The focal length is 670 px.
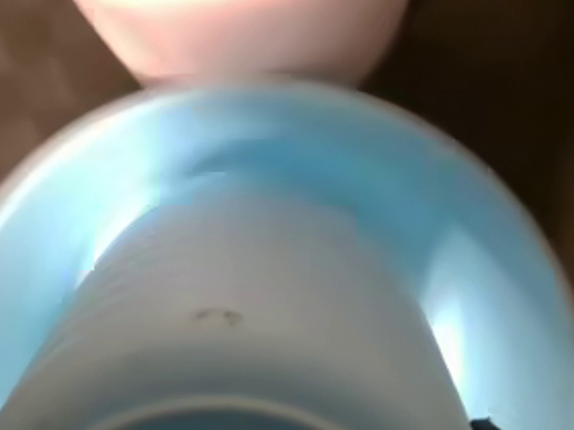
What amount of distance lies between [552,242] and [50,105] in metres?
0.130

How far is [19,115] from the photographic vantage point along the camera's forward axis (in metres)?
0.168

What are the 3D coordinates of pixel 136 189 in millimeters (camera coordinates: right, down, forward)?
(-28, -5, 120)

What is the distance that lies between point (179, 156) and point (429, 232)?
4.7 cm

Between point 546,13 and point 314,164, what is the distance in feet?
0.263

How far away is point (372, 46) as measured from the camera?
15.0cm

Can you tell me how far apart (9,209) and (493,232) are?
0.278ft

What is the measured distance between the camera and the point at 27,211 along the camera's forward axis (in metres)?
0.115

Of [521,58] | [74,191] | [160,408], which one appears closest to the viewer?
[160,408]

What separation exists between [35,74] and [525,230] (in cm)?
12.2

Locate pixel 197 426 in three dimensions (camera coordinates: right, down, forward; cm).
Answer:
(-0.9, 2.1, 6.5)

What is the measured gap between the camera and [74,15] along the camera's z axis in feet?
0.545

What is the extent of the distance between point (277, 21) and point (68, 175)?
0.044 metres

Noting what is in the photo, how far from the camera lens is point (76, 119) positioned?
0.167 m

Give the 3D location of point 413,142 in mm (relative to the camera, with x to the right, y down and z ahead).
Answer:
(21, -12, 116)

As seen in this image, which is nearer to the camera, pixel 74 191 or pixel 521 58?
pixel 74 191

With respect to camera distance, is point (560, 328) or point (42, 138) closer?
point (560, 328)

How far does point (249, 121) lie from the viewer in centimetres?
11.4

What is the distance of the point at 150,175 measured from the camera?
0.119 metres

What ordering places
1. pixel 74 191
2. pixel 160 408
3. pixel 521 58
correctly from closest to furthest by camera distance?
pixel 160 408
pixel 74 191
pixel 521 58

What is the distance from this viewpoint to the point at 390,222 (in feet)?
0.412

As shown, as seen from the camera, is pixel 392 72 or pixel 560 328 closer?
pixel 560 328

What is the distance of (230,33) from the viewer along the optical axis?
0.336 feet
